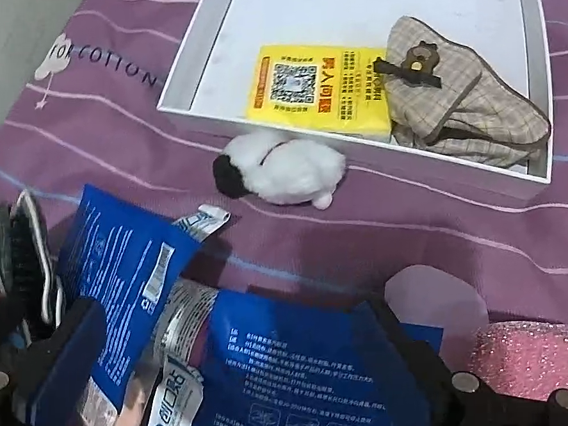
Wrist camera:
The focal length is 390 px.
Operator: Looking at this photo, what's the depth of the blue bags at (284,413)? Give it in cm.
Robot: 14.2 centimeters.
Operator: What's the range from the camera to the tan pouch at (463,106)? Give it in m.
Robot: 0.190 meters.
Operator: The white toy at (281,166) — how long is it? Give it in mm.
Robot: 80 millimeters.
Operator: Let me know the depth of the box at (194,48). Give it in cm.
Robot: 29.7 centimeters.
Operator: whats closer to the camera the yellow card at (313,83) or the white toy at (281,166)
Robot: The white toy.
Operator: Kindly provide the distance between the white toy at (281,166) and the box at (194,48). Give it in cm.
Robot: 13.9 centimeters.
